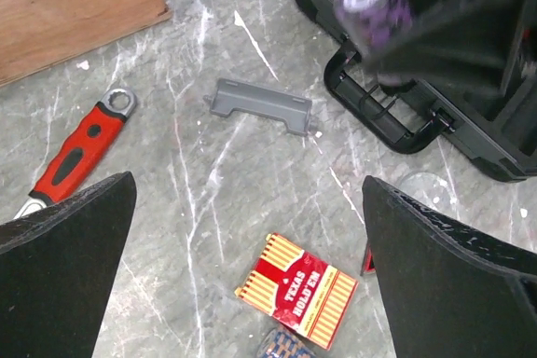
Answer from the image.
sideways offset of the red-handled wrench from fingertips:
Left 175 mm.
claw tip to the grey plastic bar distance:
284 mm.
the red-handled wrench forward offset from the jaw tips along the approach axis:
138 mm.
